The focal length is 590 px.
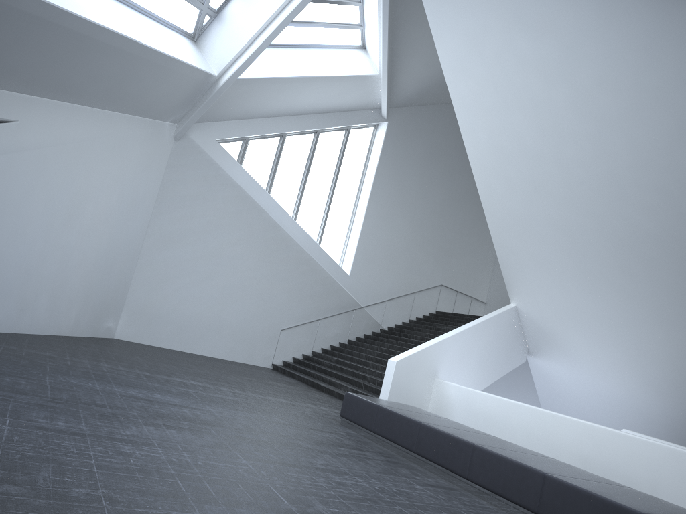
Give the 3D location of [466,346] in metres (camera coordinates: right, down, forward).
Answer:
(3.23, 2.34, 15.54)

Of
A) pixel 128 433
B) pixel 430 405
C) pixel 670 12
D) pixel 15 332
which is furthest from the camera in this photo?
pixel 430 405

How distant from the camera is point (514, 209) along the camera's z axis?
1452 cm

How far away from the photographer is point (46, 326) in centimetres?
1236

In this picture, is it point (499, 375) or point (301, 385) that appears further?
point (499, 375)

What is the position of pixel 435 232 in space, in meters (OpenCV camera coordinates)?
(3.77, -0.99, 24.13)

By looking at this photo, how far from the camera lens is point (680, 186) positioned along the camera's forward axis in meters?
9.63

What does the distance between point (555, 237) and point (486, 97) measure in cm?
360

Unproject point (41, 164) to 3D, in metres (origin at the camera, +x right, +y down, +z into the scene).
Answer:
(-5.55, -1.71, 10.95)

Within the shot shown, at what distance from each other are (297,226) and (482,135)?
296 inches

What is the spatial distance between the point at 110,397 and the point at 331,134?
1495cm

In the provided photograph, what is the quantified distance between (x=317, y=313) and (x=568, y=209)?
32.4 feet

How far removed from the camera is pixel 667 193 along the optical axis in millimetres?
9958

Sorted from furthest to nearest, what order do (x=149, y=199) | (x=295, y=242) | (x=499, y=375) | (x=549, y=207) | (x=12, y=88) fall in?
(x=295, y=242) > (x=499, y=375) > (x=149, y=199) > (x=549, y=207) > (x=12, y=88)

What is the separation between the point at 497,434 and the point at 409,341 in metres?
7.71

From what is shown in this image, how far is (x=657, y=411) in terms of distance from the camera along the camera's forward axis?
1432cm

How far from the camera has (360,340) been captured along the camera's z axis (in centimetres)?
2122

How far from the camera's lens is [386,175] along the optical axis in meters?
22.0

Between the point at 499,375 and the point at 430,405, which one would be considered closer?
the point at 430,405

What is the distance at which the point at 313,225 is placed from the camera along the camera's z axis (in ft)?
67.5

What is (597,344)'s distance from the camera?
1488 cm

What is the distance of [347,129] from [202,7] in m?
8.58

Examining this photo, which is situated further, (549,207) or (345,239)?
(345,239)
